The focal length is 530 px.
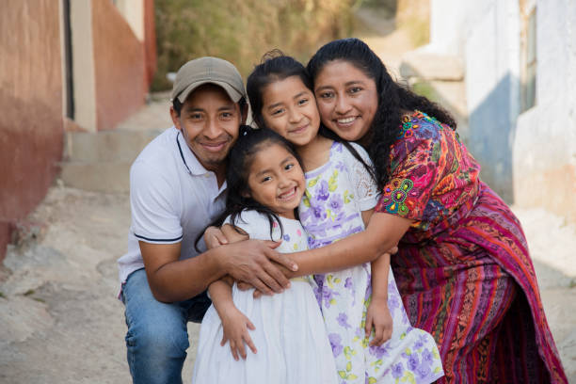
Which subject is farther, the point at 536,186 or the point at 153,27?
the point at 153,27

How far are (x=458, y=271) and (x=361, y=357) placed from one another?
1.98 ft

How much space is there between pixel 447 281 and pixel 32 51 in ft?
14.1

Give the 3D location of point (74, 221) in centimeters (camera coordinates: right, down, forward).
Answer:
(-206, 29, 516)

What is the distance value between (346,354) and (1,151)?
3.20 m

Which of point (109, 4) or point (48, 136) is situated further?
point (109, 4)

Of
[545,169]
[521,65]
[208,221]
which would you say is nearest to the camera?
[208,221]

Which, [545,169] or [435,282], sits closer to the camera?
[435,282]

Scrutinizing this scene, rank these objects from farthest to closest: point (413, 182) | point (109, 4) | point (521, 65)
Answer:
point (109, 4), point (521, 65), point (413, 182)

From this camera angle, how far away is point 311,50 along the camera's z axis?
14641mm

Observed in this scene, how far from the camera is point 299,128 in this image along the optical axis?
2271 mm

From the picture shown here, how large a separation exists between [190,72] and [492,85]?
5.55m

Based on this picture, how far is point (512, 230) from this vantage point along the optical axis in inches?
93.0

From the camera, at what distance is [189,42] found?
11867mm

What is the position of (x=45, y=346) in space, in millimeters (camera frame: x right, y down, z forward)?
(-1475, 942, 3240)

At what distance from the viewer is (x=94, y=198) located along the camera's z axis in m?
5.82

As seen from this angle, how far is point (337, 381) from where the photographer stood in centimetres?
202

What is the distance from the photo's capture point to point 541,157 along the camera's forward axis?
16.3 feet

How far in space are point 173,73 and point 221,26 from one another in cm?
154

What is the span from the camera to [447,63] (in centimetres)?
799

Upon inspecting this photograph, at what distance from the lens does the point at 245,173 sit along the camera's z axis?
2.21m

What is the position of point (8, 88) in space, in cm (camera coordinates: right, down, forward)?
(-221, -81, 420)

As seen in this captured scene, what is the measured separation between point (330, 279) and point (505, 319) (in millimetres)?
887
